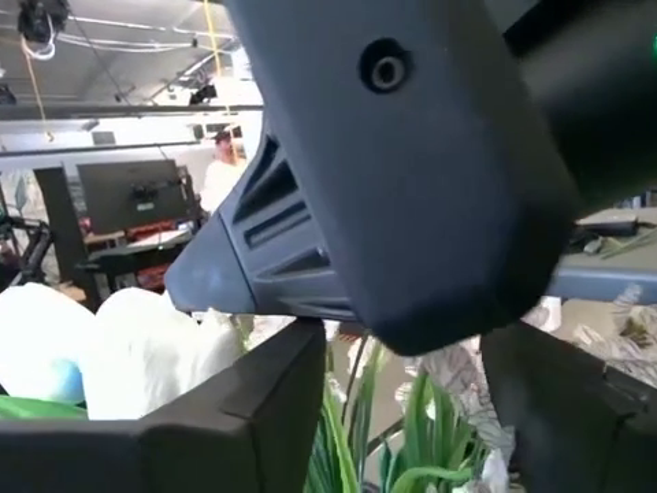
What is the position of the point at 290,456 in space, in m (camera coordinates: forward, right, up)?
(0.075, -0.006, -0.036)

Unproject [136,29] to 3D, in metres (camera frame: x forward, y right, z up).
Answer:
(4.601, -1.915, 2.174)

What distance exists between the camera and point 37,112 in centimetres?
438.8

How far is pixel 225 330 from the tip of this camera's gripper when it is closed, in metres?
0.05

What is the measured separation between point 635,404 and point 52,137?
5247mm

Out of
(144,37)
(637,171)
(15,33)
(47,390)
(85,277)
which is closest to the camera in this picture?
(637,171)

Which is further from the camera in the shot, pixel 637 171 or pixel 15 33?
pixel 15 33

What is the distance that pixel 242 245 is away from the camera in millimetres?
109

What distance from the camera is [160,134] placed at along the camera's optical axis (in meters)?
4.97

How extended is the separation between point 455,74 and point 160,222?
10.197ft

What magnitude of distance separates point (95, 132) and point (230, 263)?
17.118ft

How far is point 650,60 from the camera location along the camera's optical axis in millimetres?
89

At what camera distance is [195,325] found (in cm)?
12.4

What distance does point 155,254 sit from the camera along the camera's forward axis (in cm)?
289.9

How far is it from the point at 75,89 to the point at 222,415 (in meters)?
5.52

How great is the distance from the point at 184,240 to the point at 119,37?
111.90 inches

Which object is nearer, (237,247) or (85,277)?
(237,247)

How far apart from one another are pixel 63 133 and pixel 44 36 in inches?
34.18

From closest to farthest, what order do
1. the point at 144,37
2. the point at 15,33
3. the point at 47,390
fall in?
the point at 47,390, the point at 15,33, the point at 144,37

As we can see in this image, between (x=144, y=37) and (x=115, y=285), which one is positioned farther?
(x=144, y=37)

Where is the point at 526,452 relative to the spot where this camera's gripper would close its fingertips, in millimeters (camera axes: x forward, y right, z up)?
(-28, 18, -19)

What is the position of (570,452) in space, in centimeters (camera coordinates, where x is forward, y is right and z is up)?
(6.5, 3.8, -3.2)

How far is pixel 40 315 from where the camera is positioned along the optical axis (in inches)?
5.89

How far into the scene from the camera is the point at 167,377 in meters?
0.12

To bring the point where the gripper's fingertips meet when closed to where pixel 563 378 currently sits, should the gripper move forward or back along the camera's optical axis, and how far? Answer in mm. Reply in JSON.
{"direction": "back", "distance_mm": 41}

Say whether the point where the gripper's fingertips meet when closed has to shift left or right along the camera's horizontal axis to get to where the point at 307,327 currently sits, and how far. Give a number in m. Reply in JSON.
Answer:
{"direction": "left", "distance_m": 0.024}

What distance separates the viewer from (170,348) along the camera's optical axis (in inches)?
4.68
